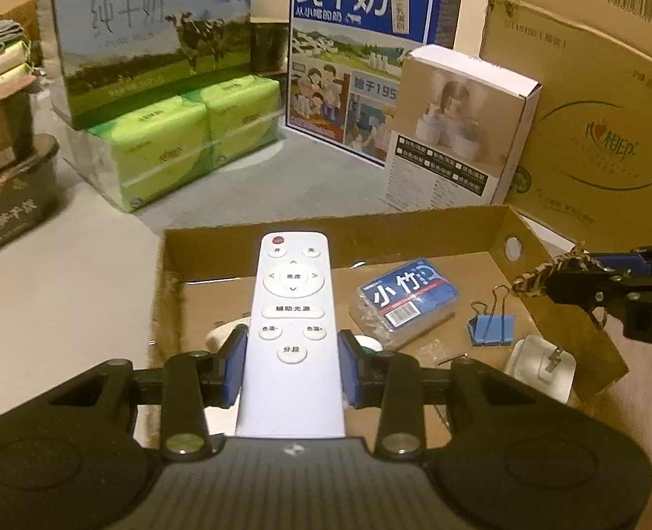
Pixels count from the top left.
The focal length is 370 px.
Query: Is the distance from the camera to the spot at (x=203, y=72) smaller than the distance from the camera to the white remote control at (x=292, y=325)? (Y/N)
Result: N
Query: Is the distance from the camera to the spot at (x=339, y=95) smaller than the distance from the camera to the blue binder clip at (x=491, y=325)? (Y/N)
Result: N
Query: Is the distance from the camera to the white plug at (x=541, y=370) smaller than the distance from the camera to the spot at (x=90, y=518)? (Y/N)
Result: N
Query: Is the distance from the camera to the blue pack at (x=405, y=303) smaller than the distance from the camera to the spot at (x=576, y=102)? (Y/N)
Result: Y
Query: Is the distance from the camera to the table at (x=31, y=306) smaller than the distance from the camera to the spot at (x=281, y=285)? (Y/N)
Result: N
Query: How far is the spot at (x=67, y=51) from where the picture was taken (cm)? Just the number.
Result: 25.8
